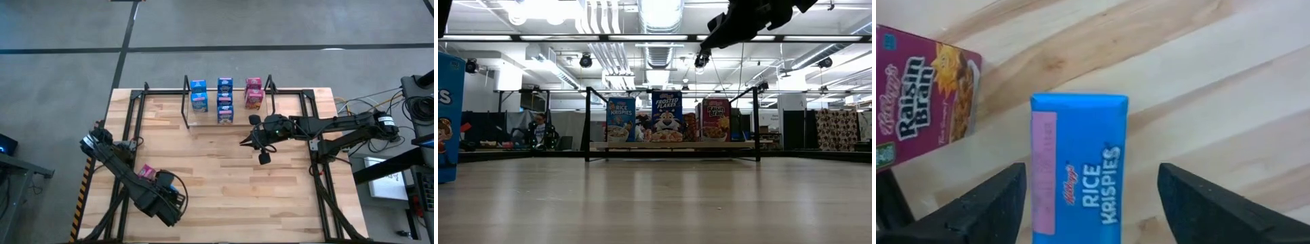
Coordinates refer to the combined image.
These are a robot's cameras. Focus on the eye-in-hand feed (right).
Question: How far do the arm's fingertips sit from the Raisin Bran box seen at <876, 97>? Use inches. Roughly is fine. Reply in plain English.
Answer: Measured from the fingertips, the Raisin Bran box seen at <876, 97> is 4 inches away.

